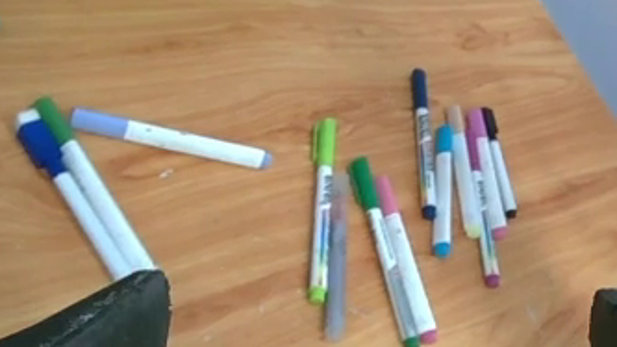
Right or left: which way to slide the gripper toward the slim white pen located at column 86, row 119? left
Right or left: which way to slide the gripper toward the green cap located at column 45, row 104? left
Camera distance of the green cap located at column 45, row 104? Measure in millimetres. approximately 394 mm
